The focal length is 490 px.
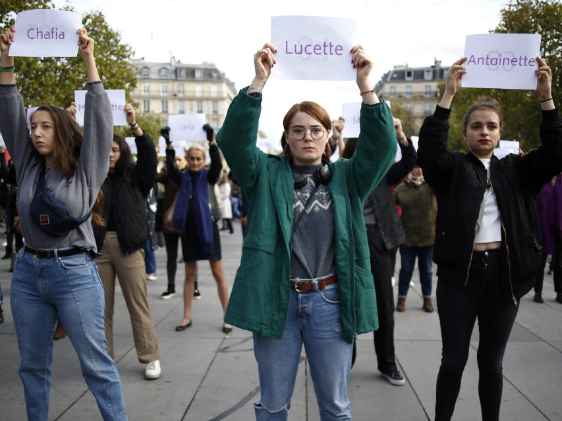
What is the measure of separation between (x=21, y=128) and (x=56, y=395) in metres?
2.05

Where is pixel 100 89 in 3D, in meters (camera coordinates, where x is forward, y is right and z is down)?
(2.64, -0.98, -0.66)

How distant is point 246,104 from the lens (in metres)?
2.13

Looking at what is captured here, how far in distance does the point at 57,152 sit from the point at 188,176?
285 cm

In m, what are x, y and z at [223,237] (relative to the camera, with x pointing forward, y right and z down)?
(16.48, -1.94, 0.90)

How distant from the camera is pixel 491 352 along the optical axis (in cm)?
274

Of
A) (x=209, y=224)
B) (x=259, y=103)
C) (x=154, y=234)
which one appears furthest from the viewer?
(x=154, y=234)

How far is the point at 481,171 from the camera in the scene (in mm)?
2779

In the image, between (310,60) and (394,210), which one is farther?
(394,210)

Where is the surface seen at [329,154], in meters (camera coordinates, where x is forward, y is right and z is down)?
(2.67, 0.26, -0.31)

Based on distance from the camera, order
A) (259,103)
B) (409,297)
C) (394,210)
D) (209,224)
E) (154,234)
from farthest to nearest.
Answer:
1. (154,234)
2. (409,297)
3. (209,224)
4. (394,210)
5. (259,103)

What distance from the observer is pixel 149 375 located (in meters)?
3.95

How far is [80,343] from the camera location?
8.56 ft

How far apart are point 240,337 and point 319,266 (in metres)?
3.15

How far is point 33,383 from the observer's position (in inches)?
105

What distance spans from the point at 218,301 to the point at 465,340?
450 cm

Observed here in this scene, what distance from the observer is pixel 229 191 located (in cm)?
1654

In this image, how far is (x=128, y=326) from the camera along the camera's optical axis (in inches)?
216

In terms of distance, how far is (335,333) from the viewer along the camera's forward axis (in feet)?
7.37

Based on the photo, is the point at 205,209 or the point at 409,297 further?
the point at 409,297

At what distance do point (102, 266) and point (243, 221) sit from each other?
7428mm

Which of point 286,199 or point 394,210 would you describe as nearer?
point 286,199

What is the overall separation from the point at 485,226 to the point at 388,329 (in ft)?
5.05
